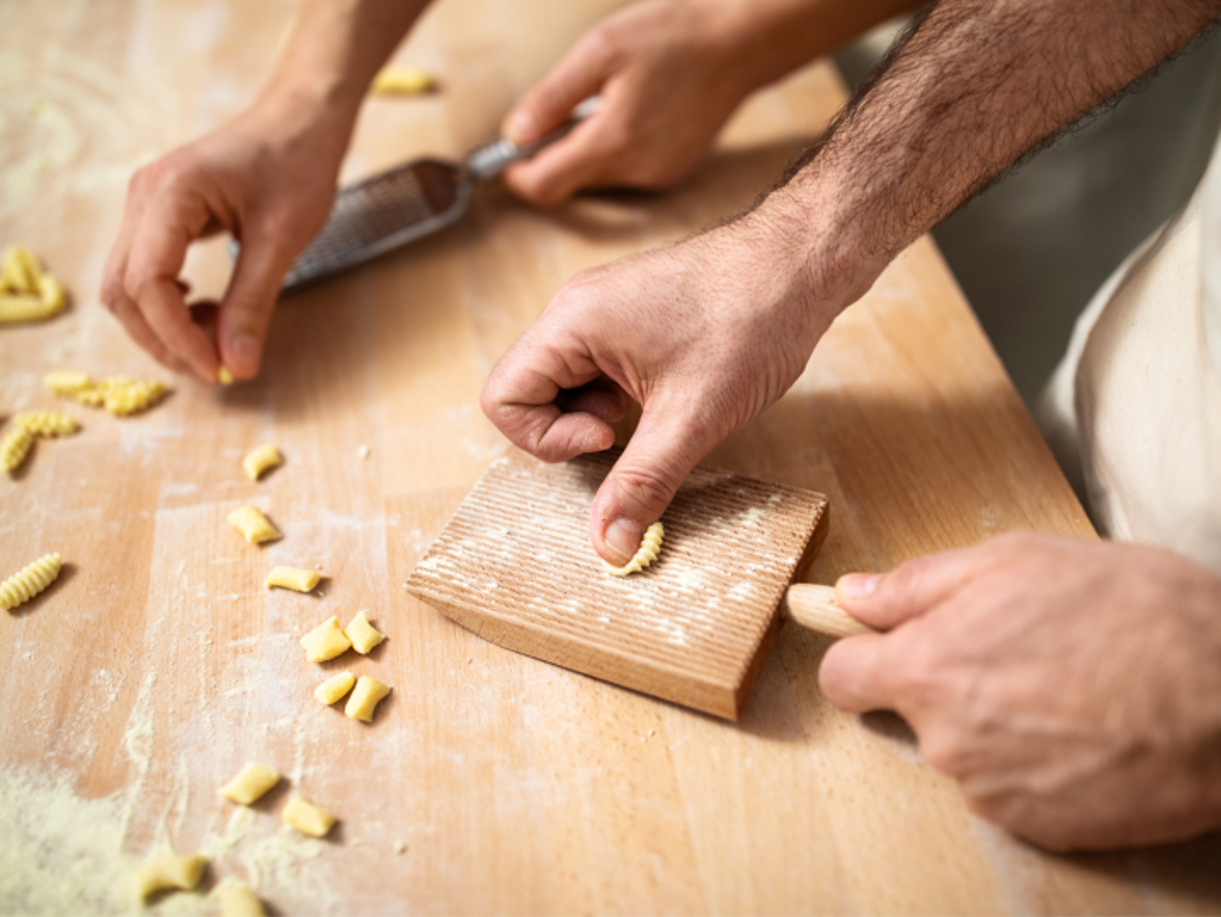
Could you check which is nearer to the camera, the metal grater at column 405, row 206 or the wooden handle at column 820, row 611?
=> the wooden handle
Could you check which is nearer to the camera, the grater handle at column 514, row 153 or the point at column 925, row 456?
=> the point at column 925, row 456
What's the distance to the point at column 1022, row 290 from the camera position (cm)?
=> 66.3 centimeters
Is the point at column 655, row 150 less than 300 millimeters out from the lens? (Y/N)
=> N
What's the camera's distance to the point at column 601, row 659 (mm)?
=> 404 millimeters
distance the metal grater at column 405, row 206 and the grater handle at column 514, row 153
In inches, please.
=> 2.3 inches
